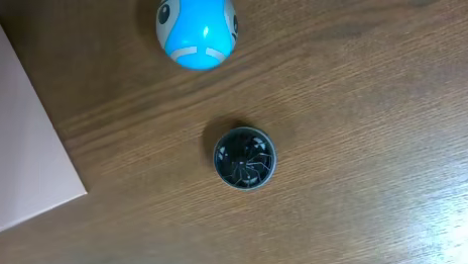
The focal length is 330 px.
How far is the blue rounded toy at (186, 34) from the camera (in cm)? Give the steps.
True size ~ 5.7 cm
Edges: (157, 34), (237, 34)
Apparent size = 237 - 157 = 80 px
Distance = focal length * true size / apparent size = 330 * 5.7 / 80 = 23.5 cm
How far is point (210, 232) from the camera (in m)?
0.314
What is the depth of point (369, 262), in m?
0.298
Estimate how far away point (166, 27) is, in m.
0.226
